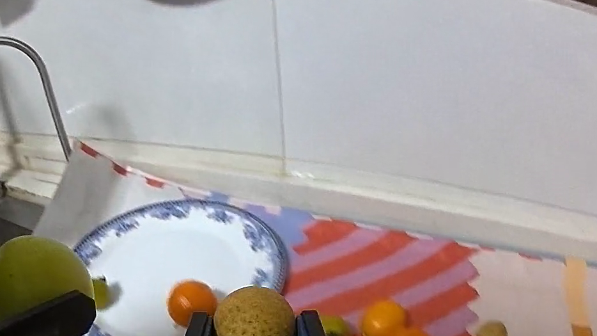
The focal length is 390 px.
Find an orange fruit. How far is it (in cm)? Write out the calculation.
Position in the image: (189, 297)
Endpoints: (167, 311), (212, 291)
Span in the image = sqrt((212 - 167)**2 + (311 - 291)**2) = 49 px
Actual span ~ 3.8 cm
Distance from the camera = focal length * actual span / span in the image = 390 * 3.8 / 49 = 30.2 cm
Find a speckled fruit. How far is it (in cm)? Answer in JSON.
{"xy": [253, 323], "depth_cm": 11.1}
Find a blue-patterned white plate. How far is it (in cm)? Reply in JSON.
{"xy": [150, 248], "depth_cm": 40.1}
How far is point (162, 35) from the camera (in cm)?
38.4
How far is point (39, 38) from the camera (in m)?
0.457
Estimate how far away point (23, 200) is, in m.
0.561
